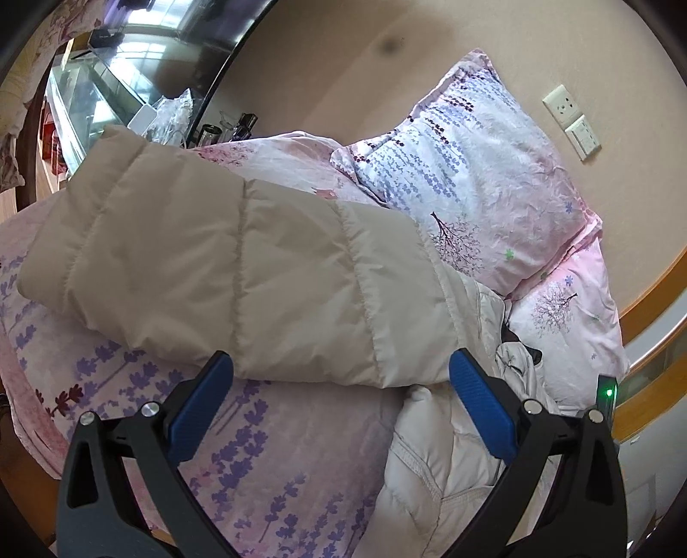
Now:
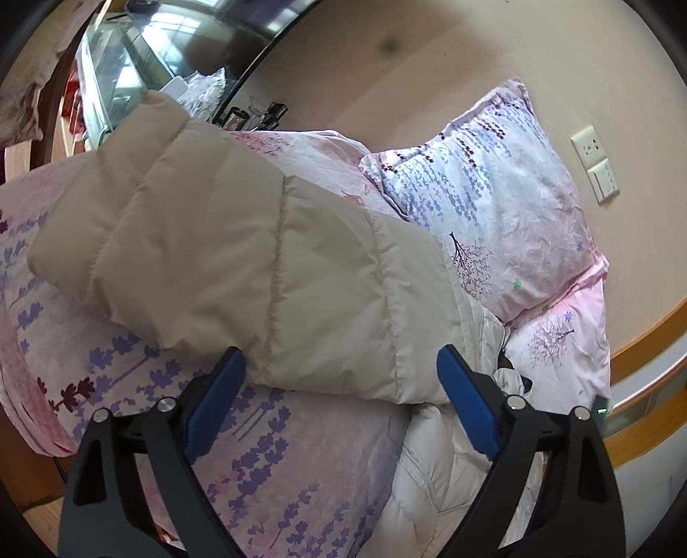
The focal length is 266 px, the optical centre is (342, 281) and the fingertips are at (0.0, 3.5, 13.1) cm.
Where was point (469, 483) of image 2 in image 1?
[474, 465]
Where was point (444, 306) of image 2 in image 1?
[424, 283]
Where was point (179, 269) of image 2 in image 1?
[141, 276]
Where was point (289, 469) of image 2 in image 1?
[271, 462]
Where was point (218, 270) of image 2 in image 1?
[177, 273]
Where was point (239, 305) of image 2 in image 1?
[201, 303]
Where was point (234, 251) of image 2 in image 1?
[193, 255]
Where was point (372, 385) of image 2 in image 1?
[348, 370]
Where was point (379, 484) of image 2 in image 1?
[375, 473]
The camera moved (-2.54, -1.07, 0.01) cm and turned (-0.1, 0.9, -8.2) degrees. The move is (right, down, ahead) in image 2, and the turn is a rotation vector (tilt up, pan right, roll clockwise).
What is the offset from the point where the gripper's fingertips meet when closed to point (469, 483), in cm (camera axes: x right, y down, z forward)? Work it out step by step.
In image 1: (474, 465)
Lens distortion: too large to triangulate
Estimated depth ≈ 15.9 cm
Right of the camera ≈ 11.0 cm
Down from the camera ≈ 17.4 cm
From the fingertips = (right, down, depth) - fingertips = (11.0, 17.4, 15.9) - (0.0, 3.5, 13.1) = (11.0, 13.9, 2.8) cm
Is that point where the fingertips would close? no
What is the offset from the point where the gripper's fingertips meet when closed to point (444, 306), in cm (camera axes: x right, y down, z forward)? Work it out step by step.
In image 1: (424, 283)
Lens distortion: too large to triangulate
Estimated depth ≈ 23.8 cm
Right of the camera ≈ 9.7 cm
Down from the camera ≈ 2.4 cm
From the fingertips = (right, down, depth) - fingertips = (9.7, 2.4, 23.8) - (0.0, 3.5, 13.1) = (9.7, -1.1, 10.7) cm
Is that point where the fingertips would close? no
